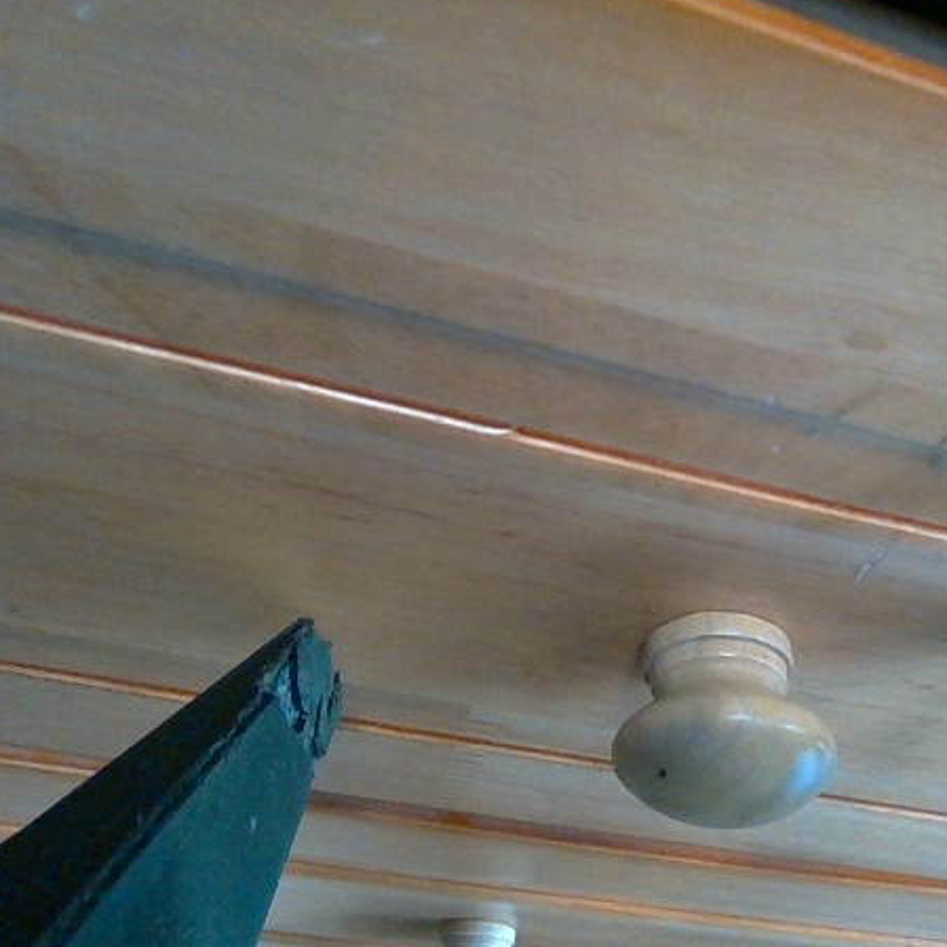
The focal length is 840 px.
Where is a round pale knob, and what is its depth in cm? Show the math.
Pixel: (722, 726)
Endpoints: (702, 828), (764, 620)
Span in the image = sqrt((764 - 702)^2 + (828 - 620)^2) = 217 px
True span: about 2.5 cm
Distance = focal length * true span / span in the image = 840 * 2.5 / 217 = 9.7 cm
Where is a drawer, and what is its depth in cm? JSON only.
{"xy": [545, 252], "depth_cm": 6.3}
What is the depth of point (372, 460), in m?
0.081
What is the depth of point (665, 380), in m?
0.073
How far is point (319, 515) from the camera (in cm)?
8.8
